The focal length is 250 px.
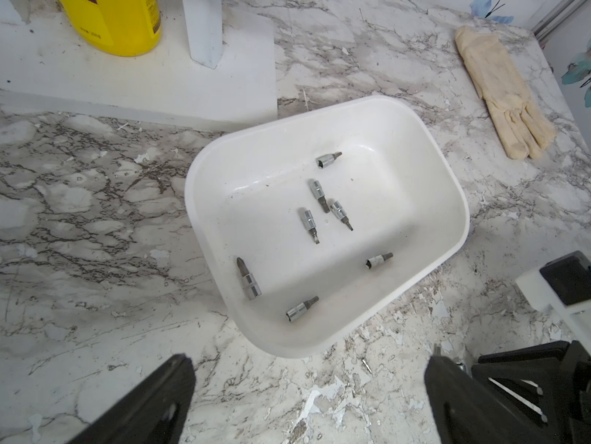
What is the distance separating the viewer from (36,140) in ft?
0.72

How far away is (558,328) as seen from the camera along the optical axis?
312 millimetres

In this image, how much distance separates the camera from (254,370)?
21.1 cm

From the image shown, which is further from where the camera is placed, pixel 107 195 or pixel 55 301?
pixel 107 195

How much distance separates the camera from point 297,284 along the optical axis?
239mm

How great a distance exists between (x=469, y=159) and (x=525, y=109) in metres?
0.18

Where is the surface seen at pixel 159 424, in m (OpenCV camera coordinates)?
(-0.043, 0.060, 0.080)

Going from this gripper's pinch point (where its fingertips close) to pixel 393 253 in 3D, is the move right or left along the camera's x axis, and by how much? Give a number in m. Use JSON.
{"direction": "right", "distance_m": 0.109}

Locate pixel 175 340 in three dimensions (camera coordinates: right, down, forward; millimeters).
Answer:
(-96, 89, 203)

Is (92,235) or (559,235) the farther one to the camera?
(559,235)

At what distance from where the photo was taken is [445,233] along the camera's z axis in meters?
0.25

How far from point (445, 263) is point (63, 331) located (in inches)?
14.58

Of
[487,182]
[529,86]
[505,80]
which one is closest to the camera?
[487,182]

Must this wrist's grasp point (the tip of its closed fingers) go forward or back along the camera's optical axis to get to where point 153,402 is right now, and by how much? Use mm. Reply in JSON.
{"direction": "back", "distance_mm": 18}

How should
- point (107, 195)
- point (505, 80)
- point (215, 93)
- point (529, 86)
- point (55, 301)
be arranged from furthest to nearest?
point (529, 86) > point (505, 80) > point (215, 93) > point (107, 195) > point (55, 301)

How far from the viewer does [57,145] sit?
0.733 ft

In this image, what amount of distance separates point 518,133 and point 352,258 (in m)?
0.37

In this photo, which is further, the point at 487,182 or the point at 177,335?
the point at 487,182

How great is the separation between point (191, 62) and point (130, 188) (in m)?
0.14

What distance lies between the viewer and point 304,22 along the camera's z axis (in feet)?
1.15

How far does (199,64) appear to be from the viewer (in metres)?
0.27

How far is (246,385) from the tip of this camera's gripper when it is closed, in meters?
0.14

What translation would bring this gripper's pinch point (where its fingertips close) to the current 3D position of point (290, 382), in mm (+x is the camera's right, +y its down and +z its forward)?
(-9, 80, 122)

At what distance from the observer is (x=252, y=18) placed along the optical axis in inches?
12.12

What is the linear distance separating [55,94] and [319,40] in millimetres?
300

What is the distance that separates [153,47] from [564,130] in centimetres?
68.6

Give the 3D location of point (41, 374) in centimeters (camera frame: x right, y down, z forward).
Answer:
(-17.5, 9.9, 17.9)
